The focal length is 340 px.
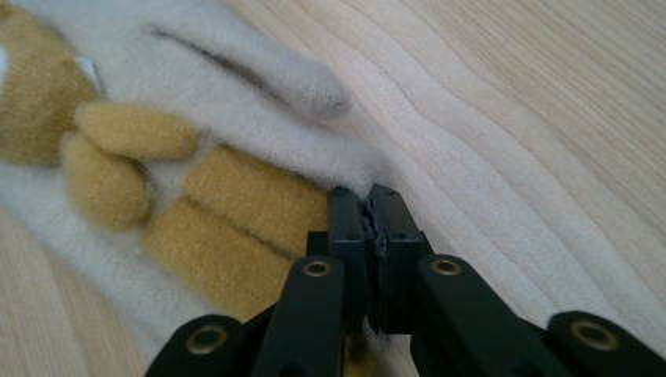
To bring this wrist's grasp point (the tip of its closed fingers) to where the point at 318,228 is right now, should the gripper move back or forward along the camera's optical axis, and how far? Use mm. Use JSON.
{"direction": "back", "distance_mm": 19}

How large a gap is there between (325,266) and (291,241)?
0.95 inches

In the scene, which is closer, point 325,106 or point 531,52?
point 325,106

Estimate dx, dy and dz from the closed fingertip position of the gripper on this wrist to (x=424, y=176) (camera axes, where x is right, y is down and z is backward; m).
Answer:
(0.024, -0.011, -0.010)

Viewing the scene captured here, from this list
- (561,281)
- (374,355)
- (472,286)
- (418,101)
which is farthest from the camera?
(418,101)

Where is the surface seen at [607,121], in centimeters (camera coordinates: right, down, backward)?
(9.9, -2.4, -12.2)

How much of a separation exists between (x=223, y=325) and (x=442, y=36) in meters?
0.13

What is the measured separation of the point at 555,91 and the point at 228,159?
4.74 inches

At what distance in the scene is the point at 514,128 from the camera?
12.4 cm

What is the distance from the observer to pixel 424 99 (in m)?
0.13

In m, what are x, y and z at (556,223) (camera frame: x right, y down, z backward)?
(0.075, 0.012, -0.113)

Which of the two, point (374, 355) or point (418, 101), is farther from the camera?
point (418, 101)

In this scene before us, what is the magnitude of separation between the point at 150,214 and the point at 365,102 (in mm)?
85

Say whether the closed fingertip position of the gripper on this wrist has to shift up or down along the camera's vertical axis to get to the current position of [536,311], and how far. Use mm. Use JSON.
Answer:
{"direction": "down", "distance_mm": 32}

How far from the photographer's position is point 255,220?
9.1cm

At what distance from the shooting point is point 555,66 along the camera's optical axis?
13.0 centimetres

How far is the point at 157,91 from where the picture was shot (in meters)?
0.12

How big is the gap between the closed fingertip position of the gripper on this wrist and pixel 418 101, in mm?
50

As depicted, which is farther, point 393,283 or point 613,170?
point 613,170

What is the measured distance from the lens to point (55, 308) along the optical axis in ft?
0.39

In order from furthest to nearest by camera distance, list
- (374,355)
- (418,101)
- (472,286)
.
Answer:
1. (418,101)
2. (374,355)
3. (472,286)

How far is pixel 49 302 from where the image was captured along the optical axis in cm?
12.1

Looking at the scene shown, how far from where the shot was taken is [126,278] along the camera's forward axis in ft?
0.31

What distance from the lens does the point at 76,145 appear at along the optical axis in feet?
0.35

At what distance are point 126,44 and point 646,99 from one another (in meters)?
0.19

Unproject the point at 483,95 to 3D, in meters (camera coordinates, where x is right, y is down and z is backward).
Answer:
(0.057, -0.035, -0.130)
